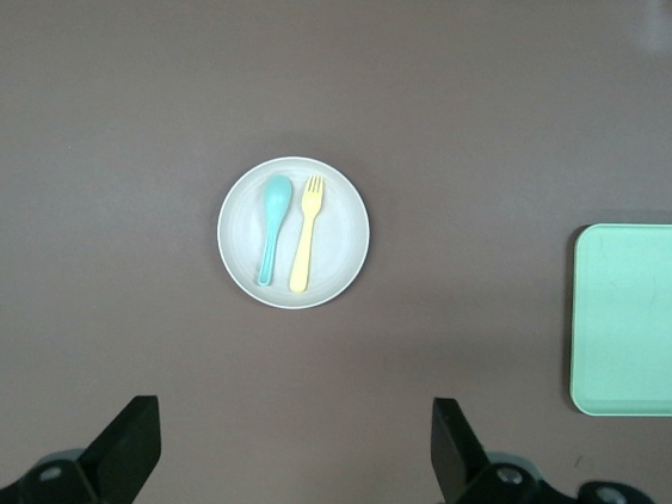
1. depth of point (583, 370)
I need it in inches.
Estimated at 25 inches.
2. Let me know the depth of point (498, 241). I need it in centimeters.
It's 64 centimeters away.
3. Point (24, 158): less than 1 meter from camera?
yes
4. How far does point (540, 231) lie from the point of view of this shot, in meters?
Depth: 0.64 meters.
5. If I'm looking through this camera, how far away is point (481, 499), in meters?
That's 0.10 meters.
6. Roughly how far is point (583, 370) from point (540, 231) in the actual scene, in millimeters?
roughly 204 millimeters
